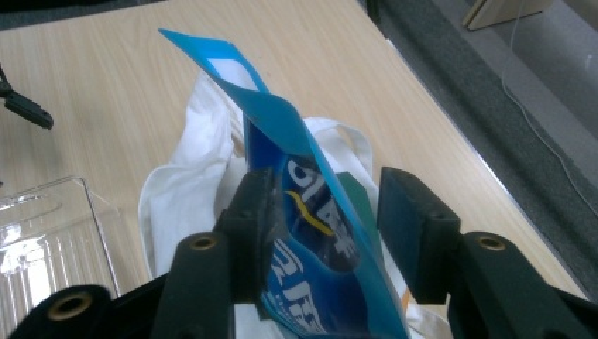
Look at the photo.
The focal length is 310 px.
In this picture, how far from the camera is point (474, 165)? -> Approximately 39.9 cm.
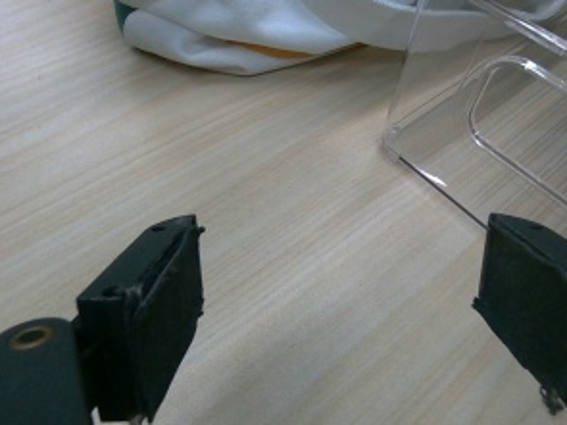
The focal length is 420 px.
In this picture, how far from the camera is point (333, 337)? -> Approximately 14.0 cm.
